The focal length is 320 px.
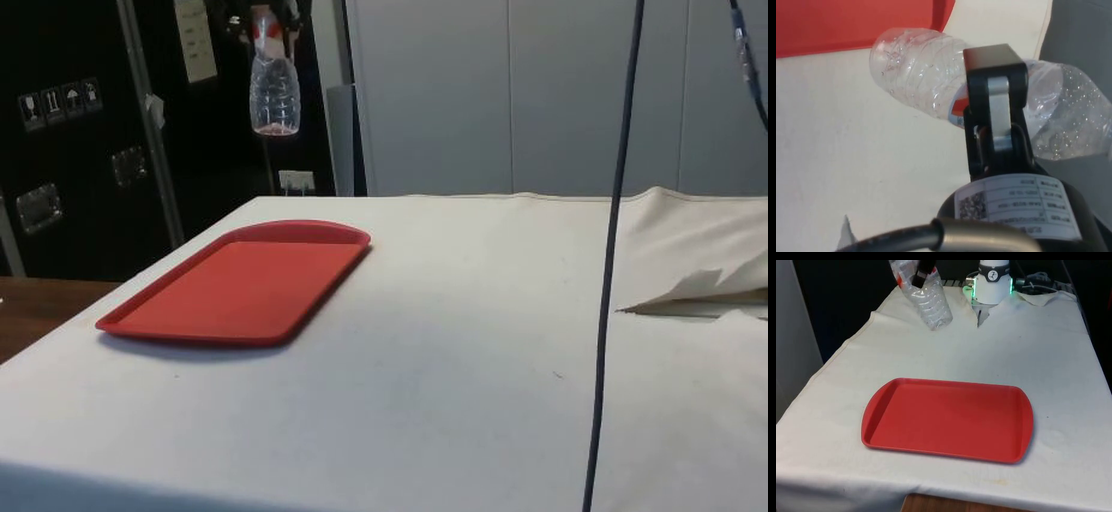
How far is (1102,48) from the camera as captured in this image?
1.045 meters

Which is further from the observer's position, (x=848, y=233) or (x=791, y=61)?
(x=848, y=233)

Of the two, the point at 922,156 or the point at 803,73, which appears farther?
the point at 922,156

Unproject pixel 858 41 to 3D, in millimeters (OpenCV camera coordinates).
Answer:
(-133, -139, 494)

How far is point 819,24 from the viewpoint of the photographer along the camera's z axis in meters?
0.458

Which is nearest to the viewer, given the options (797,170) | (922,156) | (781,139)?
(781,139)

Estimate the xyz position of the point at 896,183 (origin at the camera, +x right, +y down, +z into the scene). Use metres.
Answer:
(-0.106, 0.114, 0.699)

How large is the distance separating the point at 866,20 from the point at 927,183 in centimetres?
39.6

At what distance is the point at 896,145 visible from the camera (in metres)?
0.641

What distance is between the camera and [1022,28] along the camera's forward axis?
24.77 inches

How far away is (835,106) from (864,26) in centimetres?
14.3

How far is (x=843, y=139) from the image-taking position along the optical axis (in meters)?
0.578

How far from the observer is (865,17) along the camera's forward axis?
1.579ft

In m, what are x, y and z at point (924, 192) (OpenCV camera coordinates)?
(-0.049, 0.145, 0.756)

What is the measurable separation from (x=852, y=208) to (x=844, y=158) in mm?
135

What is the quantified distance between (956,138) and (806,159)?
30.8cm

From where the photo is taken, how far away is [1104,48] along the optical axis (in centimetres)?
104.0

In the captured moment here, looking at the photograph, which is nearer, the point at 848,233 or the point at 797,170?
the point at 797,170

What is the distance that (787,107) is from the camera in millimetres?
503

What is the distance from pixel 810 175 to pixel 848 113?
140mm

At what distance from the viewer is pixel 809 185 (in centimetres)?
59.8

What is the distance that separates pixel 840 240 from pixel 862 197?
124 millimetres

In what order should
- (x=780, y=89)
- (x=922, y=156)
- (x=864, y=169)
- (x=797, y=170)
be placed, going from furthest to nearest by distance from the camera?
(x=922, y=156) > (x=864, y=169) > (x=797, y=170) > (x=780, y=89)
